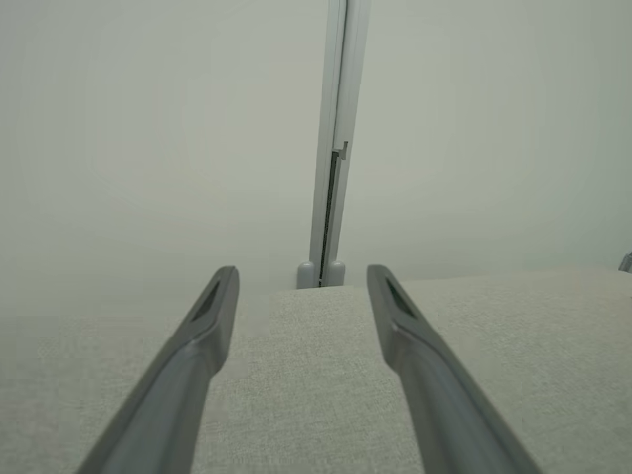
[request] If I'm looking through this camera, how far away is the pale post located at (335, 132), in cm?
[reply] 64.1
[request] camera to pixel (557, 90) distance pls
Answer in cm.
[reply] 70.4
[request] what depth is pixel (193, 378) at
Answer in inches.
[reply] 2.6
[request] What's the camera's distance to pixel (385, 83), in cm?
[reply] 61.6
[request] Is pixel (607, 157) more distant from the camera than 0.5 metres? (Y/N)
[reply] Y.
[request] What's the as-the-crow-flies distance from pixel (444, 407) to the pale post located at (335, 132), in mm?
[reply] 626
